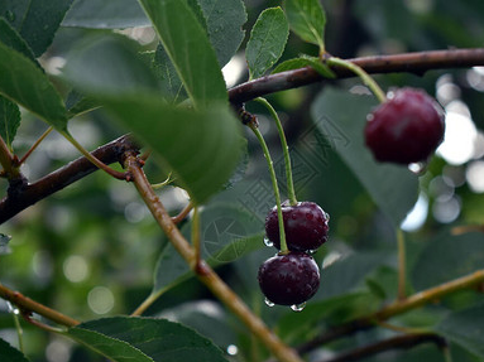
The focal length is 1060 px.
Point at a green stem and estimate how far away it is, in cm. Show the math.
Location: (274, 187)
Edges: (254, 124), (287, 252)
Apparent span = √((287 − 254)² + (252 − 124)²) = 132 px
Real span ≈ 3.7 cm
Distance = focal length × real span ÷ apparent span = 1060 × 3.7 ÷ 132 = 29.7 cm
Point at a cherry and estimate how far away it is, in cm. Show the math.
Location: (406, 128)
Edges: (372, 151), (437, 104)
Apparent span = √((437 − 372)² + (151 − 104)²) = 80 px
Real span ≈ 1.9 cm
Distance = focal length × real span ÷ apparent span = 1060 × 1.9 ÷ 80 = 25.2 cm
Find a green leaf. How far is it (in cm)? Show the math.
Location: (183, 139)
Edges: (102, 97), (234, 169)
Apparent span = √((234 − 102)² + (169 − 97)²) = 150 px
Real span ≈ 3.0 cm
Distance = focal length × real span ÷ apparent span = 1060 × 3.0 ÷ 150 = 21.2 cm
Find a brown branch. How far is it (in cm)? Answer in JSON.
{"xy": [378, 350], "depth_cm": 40.4}
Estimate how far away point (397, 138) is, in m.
0.249
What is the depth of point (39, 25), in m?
0.307
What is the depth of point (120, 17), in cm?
34.6
